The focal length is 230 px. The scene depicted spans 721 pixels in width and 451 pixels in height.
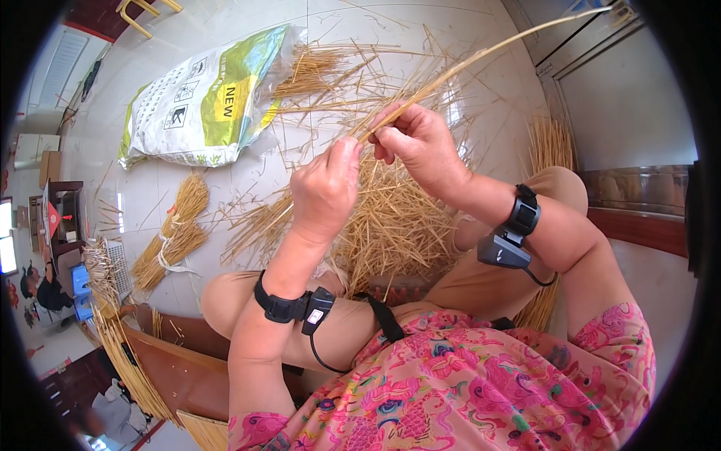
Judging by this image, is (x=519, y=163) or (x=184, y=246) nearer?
(x=519, y=163)

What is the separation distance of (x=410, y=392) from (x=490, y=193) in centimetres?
23.0

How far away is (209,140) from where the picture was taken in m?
0.62

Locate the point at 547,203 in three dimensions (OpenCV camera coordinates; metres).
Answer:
(0.224, -0.018, 0.194)

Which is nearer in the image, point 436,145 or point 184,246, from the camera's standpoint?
point 436,145

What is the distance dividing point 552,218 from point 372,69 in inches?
27.19

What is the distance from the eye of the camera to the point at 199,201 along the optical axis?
69.9 centimetres

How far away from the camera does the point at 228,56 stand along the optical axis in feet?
1.88

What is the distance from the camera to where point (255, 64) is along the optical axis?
55.6 centimetres

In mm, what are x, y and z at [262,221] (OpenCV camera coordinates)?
(-296, 6, 721)

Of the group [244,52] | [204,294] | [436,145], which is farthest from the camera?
[244,52]

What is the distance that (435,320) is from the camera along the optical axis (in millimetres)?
352

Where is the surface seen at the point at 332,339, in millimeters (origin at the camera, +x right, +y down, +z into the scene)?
(-37, 222, 388)

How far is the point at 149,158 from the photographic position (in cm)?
76.1

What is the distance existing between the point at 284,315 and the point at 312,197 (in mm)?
151

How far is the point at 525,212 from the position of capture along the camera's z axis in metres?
0.20

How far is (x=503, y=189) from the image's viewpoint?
20.9 centimetres

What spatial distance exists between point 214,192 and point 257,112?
0.33 m

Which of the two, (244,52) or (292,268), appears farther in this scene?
(244,52)

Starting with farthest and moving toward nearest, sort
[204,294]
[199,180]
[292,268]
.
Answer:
[199,180] > [204,294] > [292,268]

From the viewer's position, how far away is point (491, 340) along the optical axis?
0.21 metres

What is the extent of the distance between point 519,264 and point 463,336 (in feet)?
0.38

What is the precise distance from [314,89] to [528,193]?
677mm
